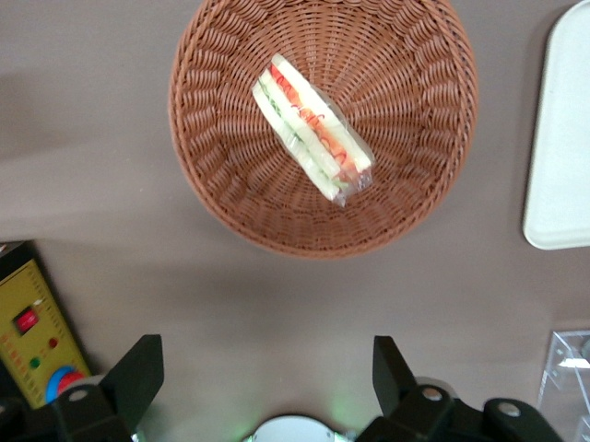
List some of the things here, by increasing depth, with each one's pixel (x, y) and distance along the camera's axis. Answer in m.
- wrapped sandwich: [331, 154], 0.293 m
- brown wicker basket: [402, 73], 0.358 m
- white plastic tray: [557, 214], 0.427 m
- yellow control box: [39, 352], 0.465 m
- clear plastic container: [564, 392], 0.552 m

